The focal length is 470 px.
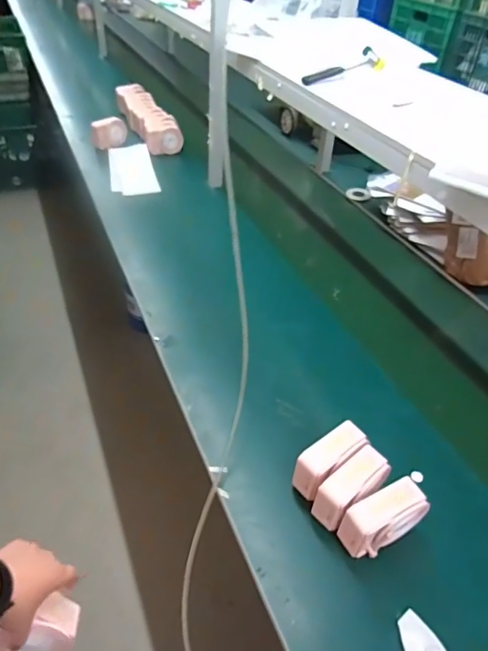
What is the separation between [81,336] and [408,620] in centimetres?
162.8

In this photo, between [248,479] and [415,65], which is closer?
[248,479]

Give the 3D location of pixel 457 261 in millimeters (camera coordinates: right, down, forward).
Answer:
(580, -175, 1285)

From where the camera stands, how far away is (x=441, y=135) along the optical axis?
3.001 ft

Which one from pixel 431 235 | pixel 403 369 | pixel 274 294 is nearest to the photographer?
pixel 403 369

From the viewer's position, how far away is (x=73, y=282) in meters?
2.093

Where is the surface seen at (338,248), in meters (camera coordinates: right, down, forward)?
(0.291, -0.237, 1.460)

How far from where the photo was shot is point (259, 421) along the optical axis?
930 millimetres

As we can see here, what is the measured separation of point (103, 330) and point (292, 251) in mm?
968

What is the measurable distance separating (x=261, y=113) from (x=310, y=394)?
1.481m

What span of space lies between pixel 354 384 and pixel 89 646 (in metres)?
0.900

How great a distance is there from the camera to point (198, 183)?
1.700 m

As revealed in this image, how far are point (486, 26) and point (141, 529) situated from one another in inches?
93.11

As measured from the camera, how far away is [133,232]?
60.42 inches

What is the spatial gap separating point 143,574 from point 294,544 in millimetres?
1166

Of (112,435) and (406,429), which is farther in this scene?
(112,435)

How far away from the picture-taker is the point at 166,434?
181.8cm

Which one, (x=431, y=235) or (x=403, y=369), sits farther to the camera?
(x=431, y=235)

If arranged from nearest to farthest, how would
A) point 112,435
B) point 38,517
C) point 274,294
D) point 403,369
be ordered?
point 403,369 → point 274,294 → point 38,517 → point 112,435

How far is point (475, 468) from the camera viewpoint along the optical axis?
2.884 feet

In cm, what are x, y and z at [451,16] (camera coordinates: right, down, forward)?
(87.9, -130.7, 200.3)

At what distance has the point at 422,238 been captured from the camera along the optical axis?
4.602 feet

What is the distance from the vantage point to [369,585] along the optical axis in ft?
2.327
